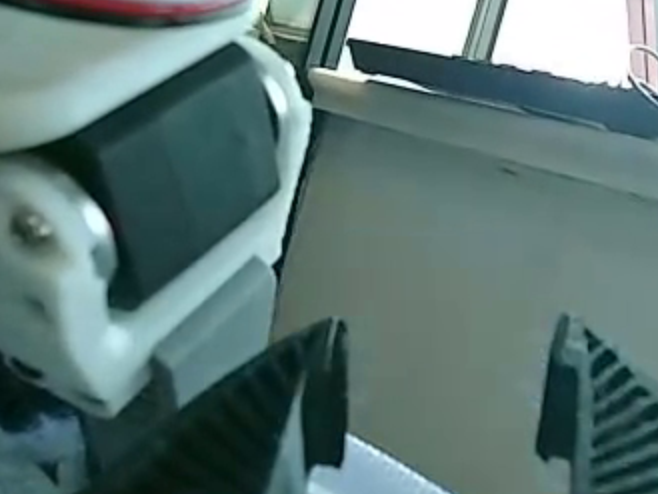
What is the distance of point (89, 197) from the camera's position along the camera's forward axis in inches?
4.28

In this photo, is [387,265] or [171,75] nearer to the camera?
[171,75]

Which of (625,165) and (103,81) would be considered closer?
(103,81)

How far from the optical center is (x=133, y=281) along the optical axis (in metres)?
0.12

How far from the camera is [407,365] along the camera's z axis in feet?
2.05

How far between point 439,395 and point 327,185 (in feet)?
0.63

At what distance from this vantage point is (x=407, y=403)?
0.62 meters

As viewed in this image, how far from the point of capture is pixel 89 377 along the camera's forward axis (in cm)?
12.0

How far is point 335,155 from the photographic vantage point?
2.284 ft

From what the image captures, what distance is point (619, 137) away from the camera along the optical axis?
0.47m

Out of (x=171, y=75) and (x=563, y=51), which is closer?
(x=171, y=75)

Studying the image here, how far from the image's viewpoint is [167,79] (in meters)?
0.11

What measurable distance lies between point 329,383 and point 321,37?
60.2 centimetres

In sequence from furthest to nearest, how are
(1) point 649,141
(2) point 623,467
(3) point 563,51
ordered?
1. (3) point 563,51
2. (1) point 649,141
3. (2) point 623,467

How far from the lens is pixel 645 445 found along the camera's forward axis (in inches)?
3.85

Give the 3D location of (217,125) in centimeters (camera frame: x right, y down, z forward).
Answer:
(-1.4, -1.6, 11.8)

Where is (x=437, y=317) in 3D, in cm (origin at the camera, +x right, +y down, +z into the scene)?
(7.3, 4.7, 60.7)

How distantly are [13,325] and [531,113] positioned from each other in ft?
1.45

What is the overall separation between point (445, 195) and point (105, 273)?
0.51 metres

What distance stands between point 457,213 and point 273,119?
0.48 m

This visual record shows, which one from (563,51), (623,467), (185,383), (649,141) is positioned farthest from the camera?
(563,51)

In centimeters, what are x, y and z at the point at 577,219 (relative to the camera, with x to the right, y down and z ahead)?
(14.7, -1.6, 52.3)

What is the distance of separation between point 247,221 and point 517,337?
44.6 cm
